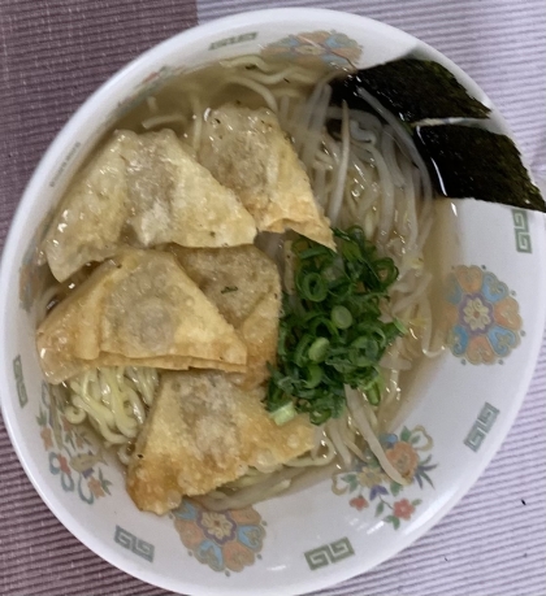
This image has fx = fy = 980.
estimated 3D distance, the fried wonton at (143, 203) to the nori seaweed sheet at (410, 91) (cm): 10.9
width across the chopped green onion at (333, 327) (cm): 4.5
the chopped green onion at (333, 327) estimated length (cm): 7.9
